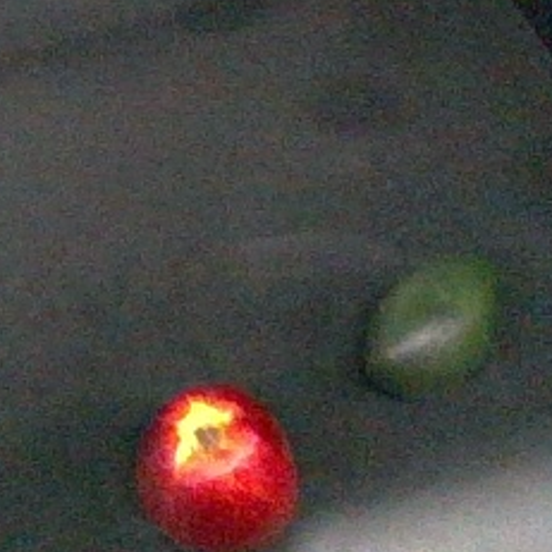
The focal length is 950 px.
A person stands across from the camera looking straight at it. To that person, is the dark green fruit at (x=431, y=338) on the left or right side of the red apple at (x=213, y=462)?
left
Always grabbing the rightmost remaining item in view, which of the red apple or the dark green fruit at (x=431, y=338) gets picked second?
the red apple
